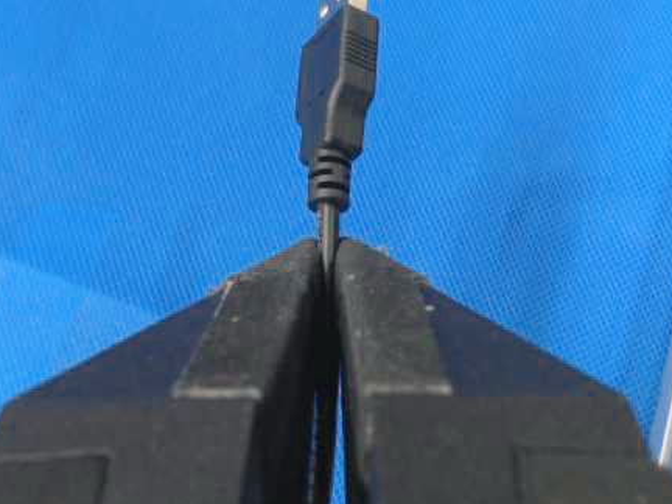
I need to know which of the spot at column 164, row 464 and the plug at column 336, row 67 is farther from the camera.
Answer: the plug at column 336, row 67
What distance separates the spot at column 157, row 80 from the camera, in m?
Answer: around 0.238 meters
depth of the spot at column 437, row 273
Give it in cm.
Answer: around 22.6 centimeters
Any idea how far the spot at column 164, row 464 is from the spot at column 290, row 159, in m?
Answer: around 0.156 meters
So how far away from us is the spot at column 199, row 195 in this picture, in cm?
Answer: around 22.9 centimeters
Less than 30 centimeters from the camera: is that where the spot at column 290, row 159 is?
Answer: yes
